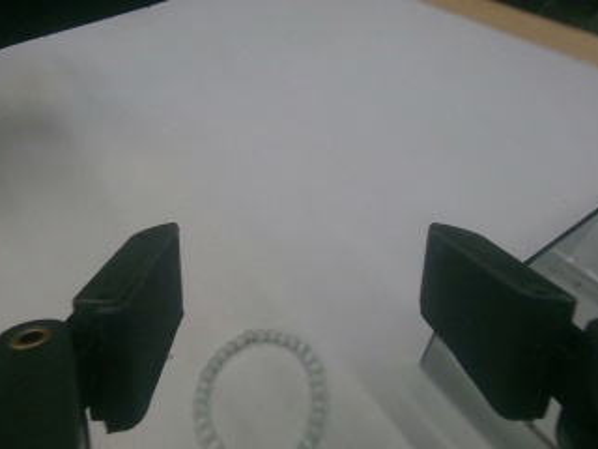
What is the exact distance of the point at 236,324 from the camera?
0.695ft

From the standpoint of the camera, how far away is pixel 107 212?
0.871 ft

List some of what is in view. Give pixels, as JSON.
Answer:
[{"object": "bracelet", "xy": [260, 390]}]

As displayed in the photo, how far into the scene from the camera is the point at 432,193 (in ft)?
0.900

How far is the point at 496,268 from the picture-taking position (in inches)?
3.25

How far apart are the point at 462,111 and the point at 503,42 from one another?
129 millimetres

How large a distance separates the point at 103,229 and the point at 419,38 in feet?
1.149

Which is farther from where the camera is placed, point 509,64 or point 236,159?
point 509,64

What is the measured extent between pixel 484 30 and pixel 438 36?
1.83 inches

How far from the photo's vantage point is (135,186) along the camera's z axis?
0.925ft

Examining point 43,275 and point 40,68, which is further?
point 40,68

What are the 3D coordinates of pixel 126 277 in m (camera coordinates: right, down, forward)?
(-0.032, 0.010, 0.072)

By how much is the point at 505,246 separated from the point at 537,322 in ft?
0.623

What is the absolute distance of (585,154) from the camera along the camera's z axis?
297 millimetres

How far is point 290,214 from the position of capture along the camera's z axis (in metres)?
0.263

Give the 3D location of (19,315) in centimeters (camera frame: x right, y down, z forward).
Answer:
(-15.7, 5.1, 21.4)

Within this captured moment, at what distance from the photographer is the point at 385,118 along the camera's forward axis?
0.330m
